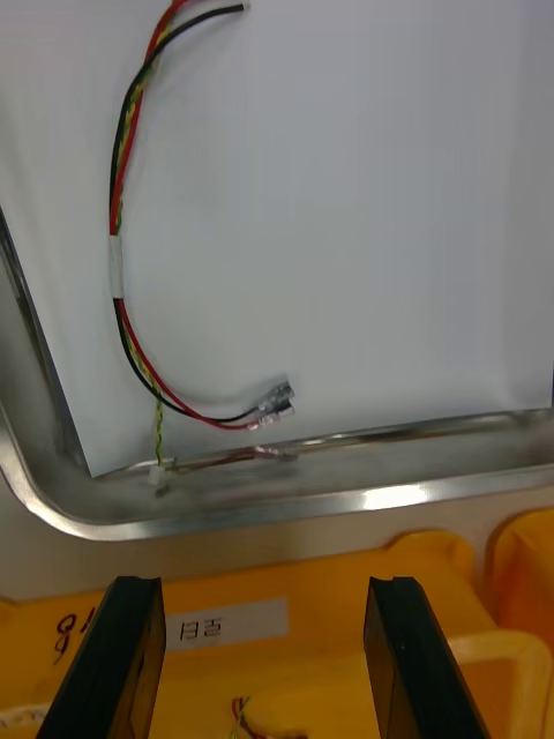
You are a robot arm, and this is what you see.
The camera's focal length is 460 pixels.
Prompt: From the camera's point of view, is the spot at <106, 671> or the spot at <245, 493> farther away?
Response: The spot at <245, 493>.

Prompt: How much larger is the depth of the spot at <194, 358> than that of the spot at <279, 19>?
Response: 1.8 in.

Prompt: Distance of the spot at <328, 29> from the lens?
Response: 5.9 in.

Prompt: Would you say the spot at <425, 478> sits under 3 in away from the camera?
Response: Nope.

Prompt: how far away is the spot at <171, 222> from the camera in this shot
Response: 6.7 in.

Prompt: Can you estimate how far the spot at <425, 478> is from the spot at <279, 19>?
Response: 7.0 in.

